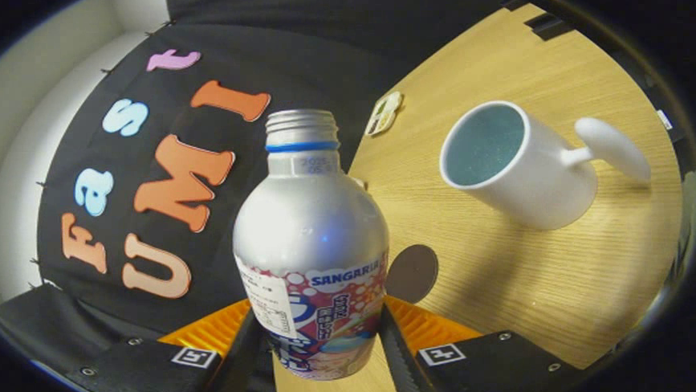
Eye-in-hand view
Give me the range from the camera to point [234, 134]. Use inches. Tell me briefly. About 28.0 in.
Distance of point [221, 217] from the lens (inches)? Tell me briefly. 27.8 in, roughly.
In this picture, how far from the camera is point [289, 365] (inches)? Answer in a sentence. That's 4.2 in.
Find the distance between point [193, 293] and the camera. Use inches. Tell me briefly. 26.9 in.
